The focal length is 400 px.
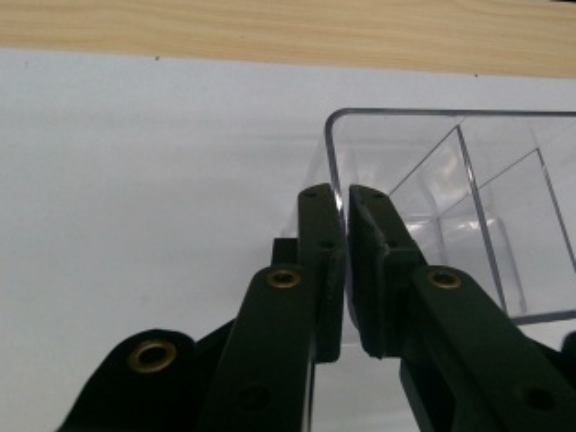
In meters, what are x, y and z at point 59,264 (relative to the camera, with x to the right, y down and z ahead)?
(-0.103, 0.022, 0.184)

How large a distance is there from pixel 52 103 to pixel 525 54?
0.32 metres

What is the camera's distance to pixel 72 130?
0.678 feet

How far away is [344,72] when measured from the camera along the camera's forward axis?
0.24m

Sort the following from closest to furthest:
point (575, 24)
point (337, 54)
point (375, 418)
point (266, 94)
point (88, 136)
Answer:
point (375, 418), point (88, 136), point (266, 94), point (337, 54), point (575, 24)

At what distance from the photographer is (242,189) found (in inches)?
8.16

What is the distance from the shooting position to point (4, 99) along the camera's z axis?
0.682 feet

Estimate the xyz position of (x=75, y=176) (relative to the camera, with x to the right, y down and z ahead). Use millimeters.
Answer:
(-103, -19, 199)

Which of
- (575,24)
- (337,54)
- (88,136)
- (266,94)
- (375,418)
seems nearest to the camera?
(375,418)

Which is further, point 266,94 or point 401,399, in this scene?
point 266,94

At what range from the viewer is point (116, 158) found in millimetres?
205

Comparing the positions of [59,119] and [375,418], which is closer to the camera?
[375,418]

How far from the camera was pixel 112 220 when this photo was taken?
0.19 metres

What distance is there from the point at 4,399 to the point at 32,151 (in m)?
0.11

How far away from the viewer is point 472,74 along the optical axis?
0.25 m

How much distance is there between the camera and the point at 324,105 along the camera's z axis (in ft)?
0.76

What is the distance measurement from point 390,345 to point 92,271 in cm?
15.0

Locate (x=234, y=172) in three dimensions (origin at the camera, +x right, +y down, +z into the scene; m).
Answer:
(-0.027, -0.023, 0.210)

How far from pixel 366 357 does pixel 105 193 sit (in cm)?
14.9

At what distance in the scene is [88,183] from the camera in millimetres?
198

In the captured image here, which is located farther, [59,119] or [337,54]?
[337,54]

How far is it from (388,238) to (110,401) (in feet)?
0.19

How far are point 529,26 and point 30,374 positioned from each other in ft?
1.28
